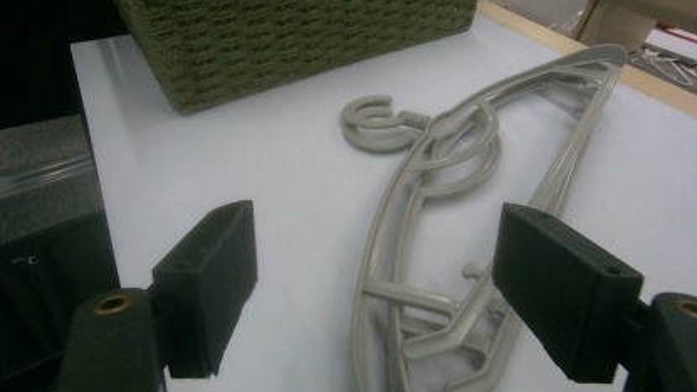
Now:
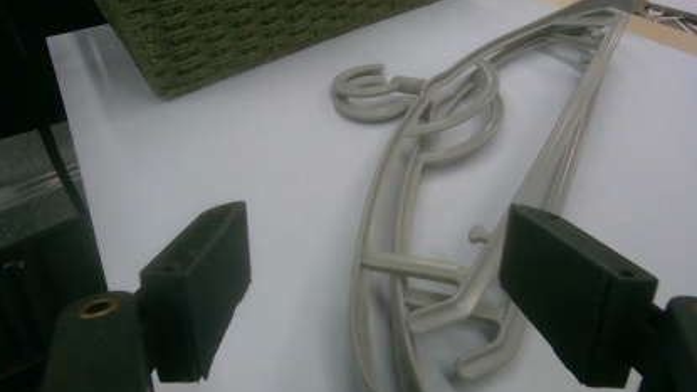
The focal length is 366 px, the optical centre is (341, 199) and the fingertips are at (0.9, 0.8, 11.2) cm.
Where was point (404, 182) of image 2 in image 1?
[405, 214]
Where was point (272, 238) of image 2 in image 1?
[278, 257]
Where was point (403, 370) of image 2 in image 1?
out of view
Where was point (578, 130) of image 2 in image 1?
[569, 174]
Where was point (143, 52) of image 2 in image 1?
[167, 71]
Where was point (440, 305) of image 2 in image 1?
[433, 335]
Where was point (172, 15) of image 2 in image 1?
[197, 39]
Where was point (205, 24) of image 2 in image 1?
[227, 48]
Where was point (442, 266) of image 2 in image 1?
[436, 298]
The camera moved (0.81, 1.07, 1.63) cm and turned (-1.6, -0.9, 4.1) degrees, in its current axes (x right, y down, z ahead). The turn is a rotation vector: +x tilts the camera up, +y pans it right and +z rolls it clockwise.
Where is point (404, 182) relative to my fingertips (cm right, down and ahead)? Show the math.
In image 1: (405, 214)
Lens distortion: small
Corrected for the turn = (405, 214) rotated by (1.6, 0.9, -4.1) degrees = (411, 199)
Parallax in y = 199 − 182 = 17 px
Pixels from centre = 199 − 199 = 0 px
Depth = (focal length × move down − pixels from centre × move ahead) / parallax = (366 × 1.07 − 0 × 1.63) / 17 = (391.62 − 0) / 17 = 391.62 / 17 = 23.0 cm
Right of the camera = (x − centre x) × depth / focal length = (404 − 341) × 23.0 / 366 = 4.0 cm
Down from the camera = (y − centre y) × depth / focal length = (182 − 199) × 23.0 / 366 = -1.1 cm
From the fingertips = (right, down, depth) − fingertips = (4.0, -1.1, 23.0) − (0.9, 0.8, 11.2) = (3.1, -1.9, 11.8) cm
Would the fingertips close on that exact spot? no
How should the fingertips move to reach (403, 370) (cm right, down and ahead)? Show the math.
In image 1: out of view, so can't triangulate
Depth by eye ≈ 16.2 cm
Right of the camera = (x − centre x) × depth / focal length = (403 − 341) × 16.2 / 366 = 2.7 cm
Down from the camera = (y − centre y) × depth / focal length = (370 − 199) × 16.2 / 366 = 7.6 cm
From the fingertips = (right, down, depth) − fingertips = (2.7, 7.6, 16.2) − (0.9, 0.8, 11.2) = (1.8, 6.8, 5.0) cm
Would the fingertips close on that exact spot? no
